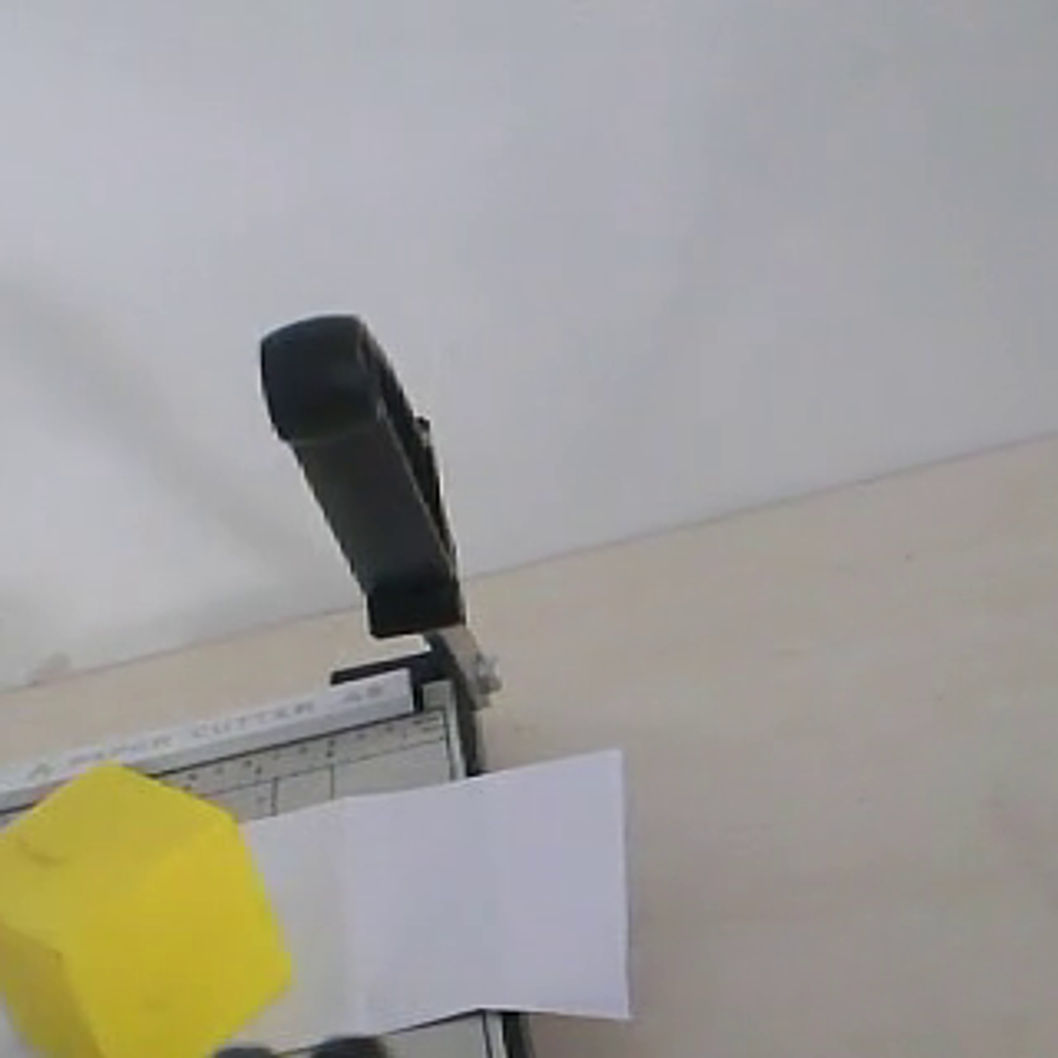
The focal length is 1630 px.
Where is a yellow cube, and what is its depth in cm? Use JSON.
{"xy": [117, 917], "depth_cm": 40.7}
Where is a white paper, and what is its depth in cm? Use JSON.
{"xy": [471, 894], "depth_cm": 46.3}
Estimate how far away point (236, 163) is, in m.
0.595
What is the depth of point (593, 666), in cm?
61.0
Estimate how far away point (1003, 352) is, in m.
0.627
